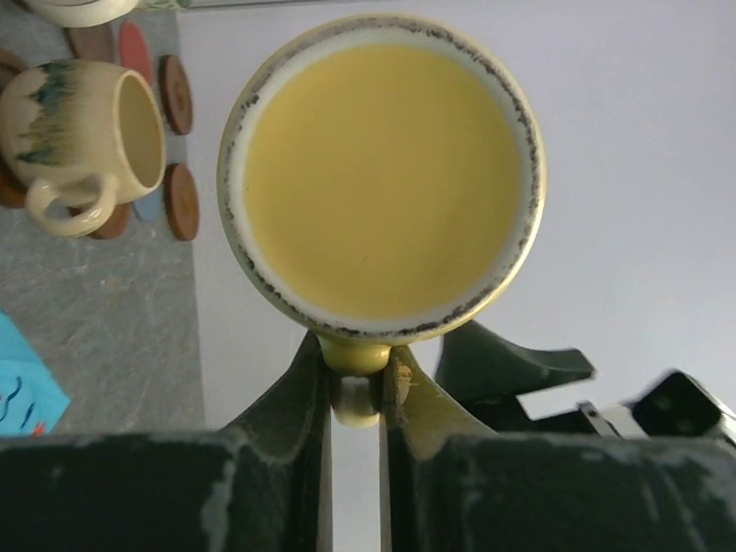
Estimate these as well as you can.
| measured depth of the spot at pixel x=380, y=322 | 10 centimeters. |
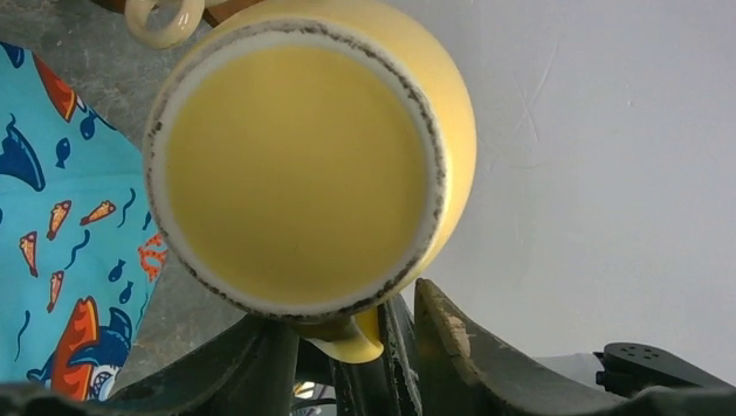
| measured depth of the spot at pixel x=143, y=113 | 38 centimeters. |
